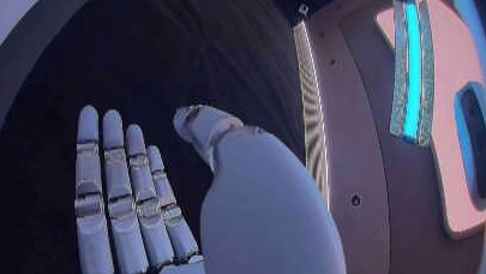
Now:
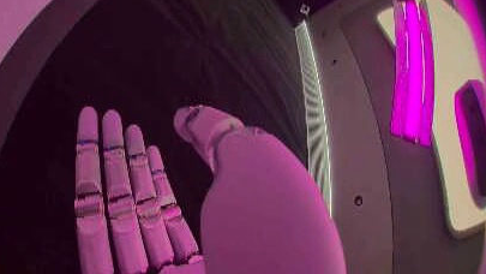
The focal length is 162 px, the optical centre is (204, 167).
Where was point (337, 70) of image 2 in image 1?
[336, 70]
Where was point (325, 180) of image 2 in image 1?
[323, 180]
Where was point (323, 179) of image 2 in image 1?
[321, 179]
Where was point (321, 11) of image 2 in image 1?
[320, 11]
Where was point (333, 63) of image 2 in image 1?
[331, 63]
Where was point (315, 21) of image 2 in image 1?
[313, 21]
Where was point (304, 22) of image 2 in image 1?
[302, 22]
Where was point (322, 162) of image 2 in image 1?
[319, 162]
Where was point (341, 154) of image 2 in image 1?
[339, 154]
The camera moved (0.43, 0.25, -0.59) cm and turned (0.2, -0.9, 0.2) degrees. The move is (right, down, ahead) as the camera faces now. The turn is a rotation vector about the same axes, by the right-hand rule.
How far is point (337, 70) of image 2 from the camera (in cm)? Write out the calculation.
In image 1: (336, 70)
Lens distortion: too large to triangulate
Depth: about 137.8 cm
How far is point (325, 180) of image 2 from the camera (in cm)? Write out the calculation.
In image 1: (323, 180)
Lens distortion: too large to triangulate
Depth: about 130.5 cm
